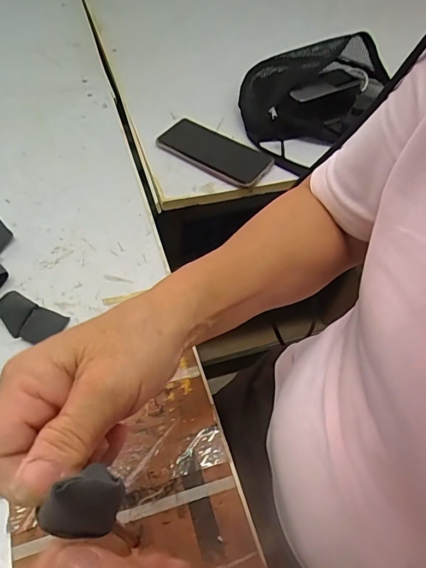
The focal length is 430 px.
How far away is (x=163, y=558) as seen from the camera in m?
0.180

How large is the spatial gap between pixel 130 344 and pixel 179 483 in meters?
0.219

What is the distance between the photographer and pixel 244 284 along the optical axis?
269mm

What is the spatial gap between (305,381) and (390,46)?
4.710 feet

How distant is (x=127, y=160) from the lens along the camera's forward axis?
0.629m

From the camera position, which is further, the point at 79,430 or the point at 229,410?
the point at 229,410

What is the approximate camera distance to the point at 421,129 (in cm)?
23.0

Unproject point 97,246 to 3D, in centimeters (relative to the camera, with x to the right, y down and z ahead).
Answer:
(-13.9, -4.5, 51.8)

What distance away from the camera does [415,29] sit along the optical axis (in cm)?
140.9

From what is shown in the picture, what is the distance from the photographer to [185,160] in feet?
2.002

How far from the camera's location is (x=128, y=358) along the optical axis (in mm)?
186

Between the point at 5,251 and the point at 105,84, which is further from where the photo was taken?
the point at 105,84

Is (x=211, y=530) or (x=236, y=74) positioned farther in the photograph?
(x=236, y=74)

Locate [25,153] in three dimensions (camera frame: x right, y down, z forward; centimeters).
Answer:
(-26.4, -18.3, 60.4)

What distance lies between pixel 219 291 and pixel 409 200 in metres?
0.121

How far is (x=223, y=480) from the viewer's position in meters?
0.361

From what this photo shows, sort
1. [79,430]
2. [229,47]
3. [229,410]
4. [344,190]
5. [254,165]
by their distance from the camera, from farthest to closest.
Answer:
1. [229,47]
2. [254,165]
3. [229,410]
4. [344,190]
5. [79,430]

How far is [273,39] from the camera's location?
4.357 feet

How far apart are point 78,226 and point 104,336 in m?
0.375

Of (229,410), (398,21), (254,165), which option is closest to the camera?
(229,410)

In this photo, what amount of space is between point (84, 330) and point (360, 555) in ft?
0.844

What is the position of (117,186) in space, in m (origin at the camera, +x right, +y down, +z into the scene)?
(-0.130, -0.133, 0.584)

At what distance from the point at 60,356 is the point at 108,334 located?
0.022 meters
